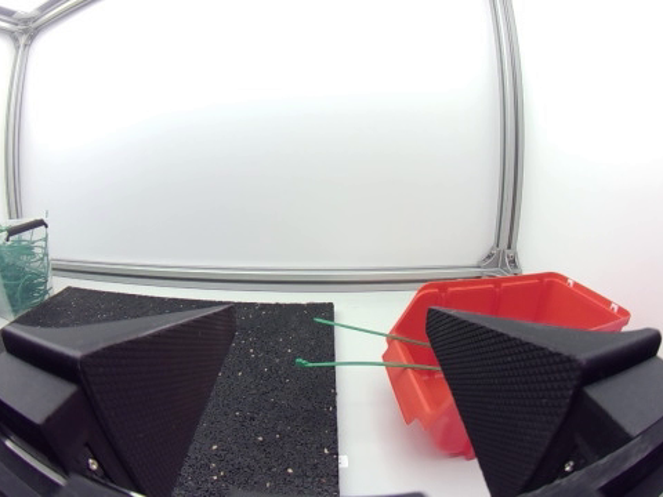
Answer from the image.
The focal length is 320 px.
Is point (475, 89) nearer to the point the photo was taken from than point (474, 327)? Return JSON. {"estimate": false}
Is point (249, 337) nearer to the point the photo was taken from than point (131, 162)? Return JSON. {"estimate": true}
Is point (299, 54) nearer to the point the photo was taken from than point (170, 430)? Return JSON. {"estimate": false}
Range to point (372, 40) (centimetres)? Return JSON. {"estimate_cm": 52.1}
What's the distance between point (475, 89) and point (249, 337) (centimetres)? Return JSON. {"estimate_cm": 63.0}
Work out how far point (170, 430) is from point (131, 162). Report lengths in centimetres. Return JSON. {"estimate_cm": 69.6}
